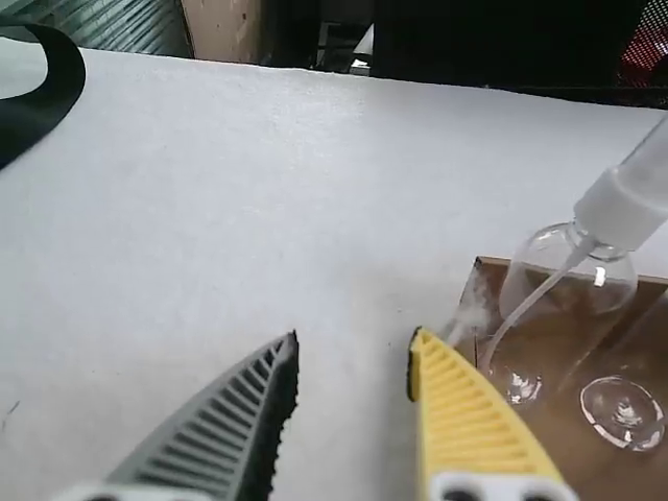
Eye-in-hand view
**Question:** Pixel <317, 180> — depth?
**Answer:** It's roughly 36.4 cm from the lens.

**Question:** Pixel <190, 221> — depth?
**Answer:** It's roughly 32.8 cm from the lens.

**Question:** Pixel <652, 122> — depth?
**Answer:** It's roughly 43.3 cm from the lens.

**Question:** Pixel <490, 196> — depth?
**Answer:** It's roughly 35.7 cm from the lens.

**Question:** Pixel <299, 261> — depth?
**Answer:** It's roughly 30.8 cm from the lens.

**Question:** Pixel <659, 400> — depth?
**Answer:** It's roughly 24.1 cm from the lens.

